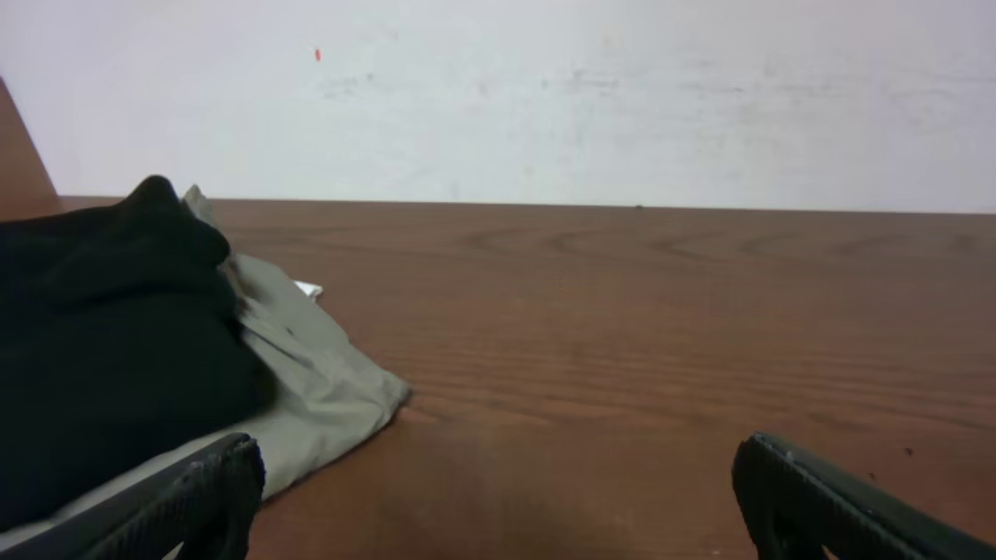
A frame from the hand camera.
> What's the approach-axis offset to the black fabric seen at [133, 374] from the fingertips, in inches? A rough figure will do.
5in
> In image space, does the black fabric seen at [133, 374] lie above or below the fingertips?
above
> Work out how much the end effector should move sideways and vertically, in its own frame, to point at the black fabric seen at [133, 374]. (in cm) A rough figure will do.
left 18cm / down 7cm
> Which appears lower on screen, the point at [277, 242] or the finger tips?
the finger tips
